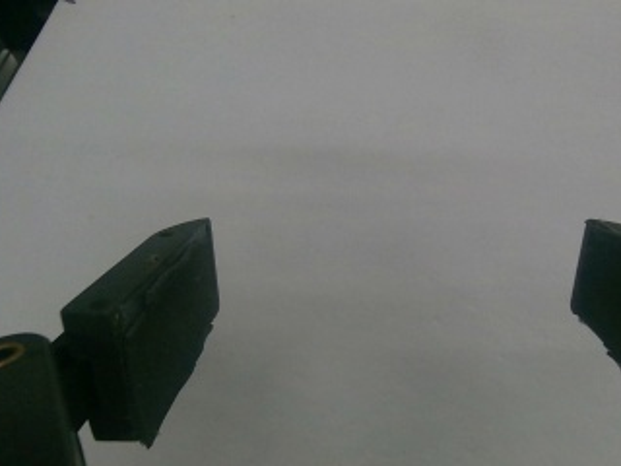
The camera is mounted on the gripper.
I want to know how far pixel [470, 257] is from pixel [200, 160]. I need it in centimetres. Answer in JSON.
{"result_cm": 10.4}
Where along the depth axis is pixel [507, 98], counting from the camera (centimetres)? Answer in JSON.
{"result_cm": 18.1}
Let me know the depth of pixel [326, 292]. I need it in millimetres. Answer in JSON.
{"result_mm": 134}
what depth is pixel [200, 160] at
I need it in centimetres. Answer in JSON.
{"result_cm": 16.0}
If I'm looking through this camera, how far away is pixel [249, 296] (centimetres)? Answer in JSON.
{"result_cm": 13.3}
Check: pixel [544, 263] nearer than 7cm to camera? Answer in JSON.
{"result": false}
